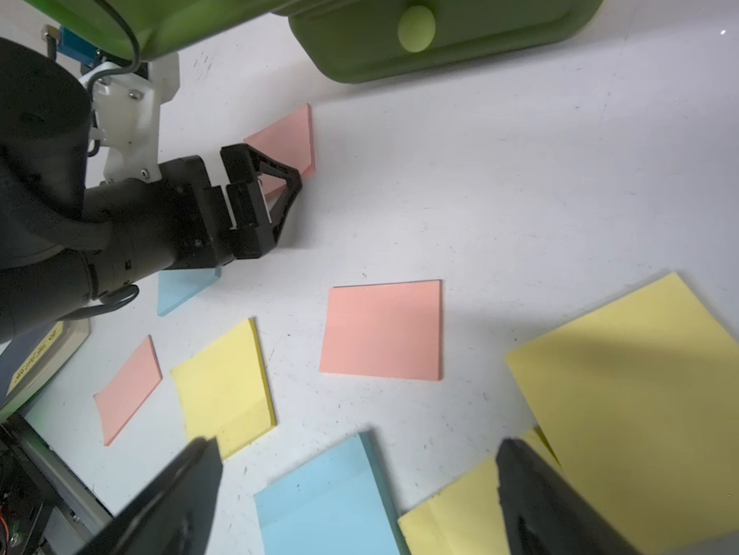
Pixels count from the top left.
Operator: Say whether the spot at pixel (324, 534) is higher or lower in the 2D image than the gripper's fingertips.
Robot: lower
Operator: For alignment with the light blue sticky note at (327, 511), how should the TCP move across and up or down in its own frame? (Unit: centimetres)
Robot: left by 1.3, down by 10.3
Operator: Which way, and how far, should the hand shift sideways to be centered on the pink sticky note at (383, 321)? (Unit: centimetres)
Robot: right by 1.9
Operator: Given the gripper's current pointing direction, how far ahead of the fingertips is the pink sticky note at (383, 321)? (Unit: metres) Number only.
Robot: 0.112
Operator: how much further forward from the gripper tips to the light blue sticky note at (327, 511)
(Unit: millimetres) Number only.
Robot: 46
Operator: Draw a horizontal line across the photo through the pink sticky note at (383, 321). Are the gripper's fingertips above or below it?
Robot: below
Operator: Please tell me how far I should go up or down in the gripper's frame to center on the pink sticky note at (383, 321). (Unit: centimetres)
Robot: down by 4.0
